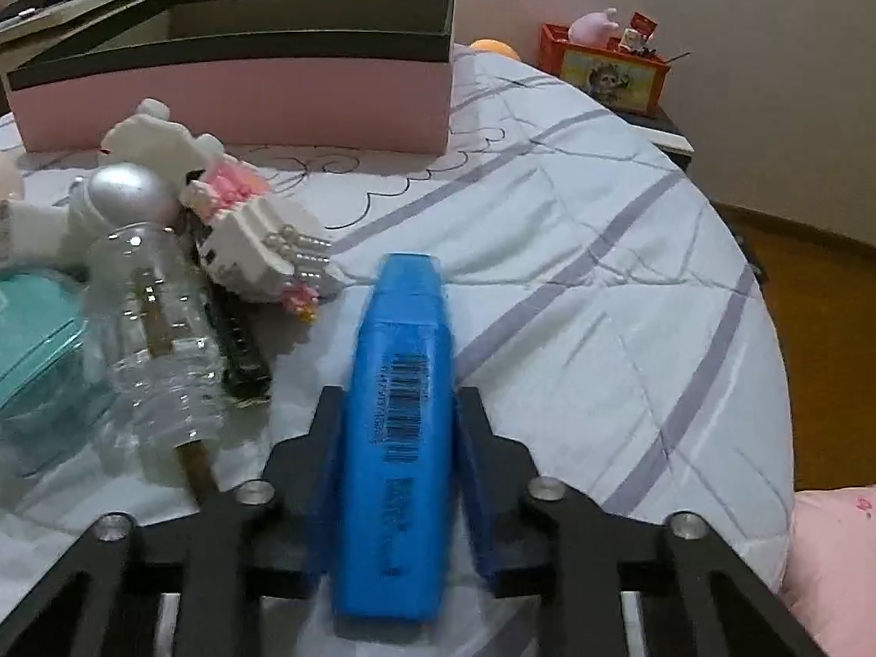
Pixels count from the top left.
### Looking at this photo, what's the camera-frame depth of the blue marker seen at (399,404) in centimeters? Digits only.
10.1

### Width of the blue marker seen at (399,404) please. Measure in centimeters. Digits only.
2.3

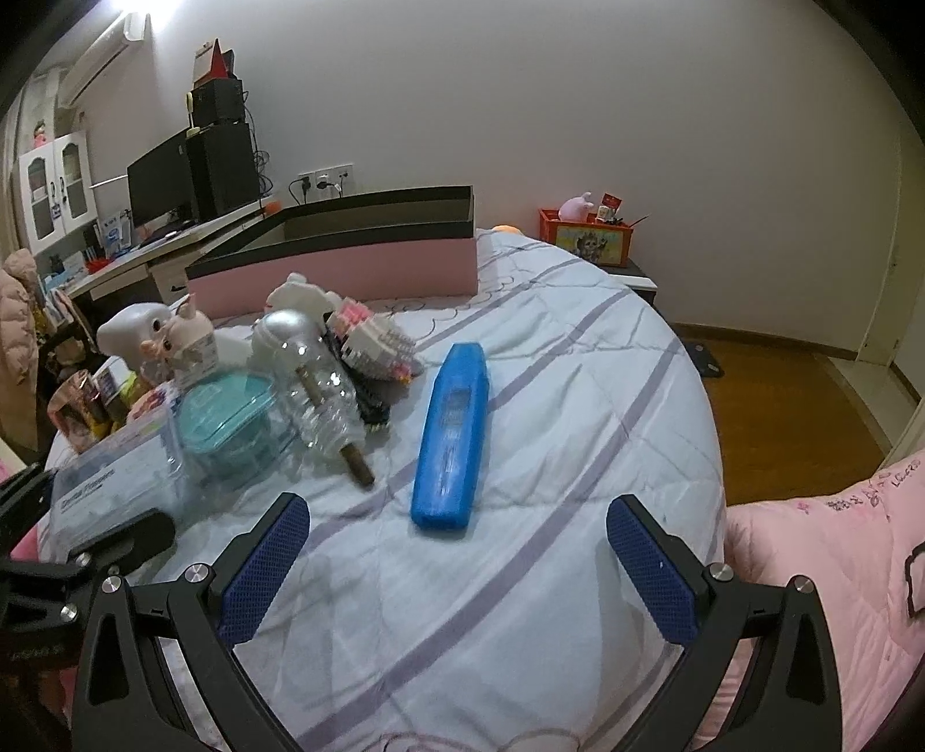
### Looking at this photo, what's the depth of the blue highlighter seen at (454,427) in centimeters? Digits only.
14.2

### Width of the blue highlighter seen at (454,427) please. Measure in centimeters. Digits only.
2.4

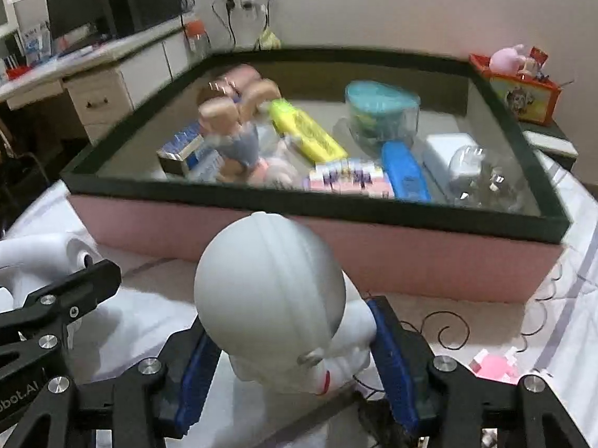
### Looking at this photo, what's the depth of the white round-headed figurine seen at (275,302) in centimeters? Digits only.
7.3

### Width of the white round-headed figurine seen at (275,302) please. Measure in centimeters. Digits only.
3.8

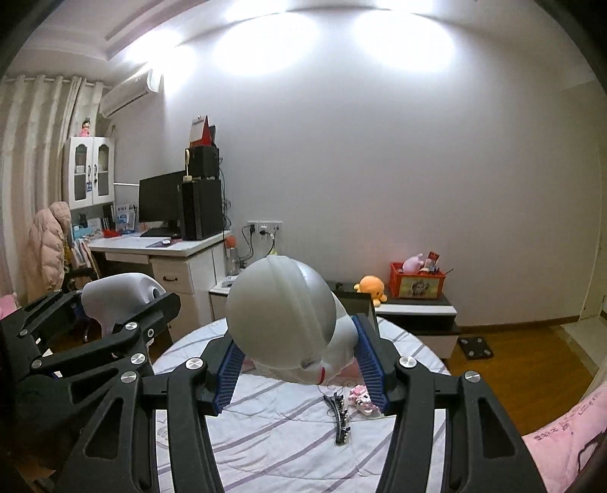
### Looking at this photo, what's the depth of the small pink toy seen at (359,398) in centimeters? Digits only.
29.2

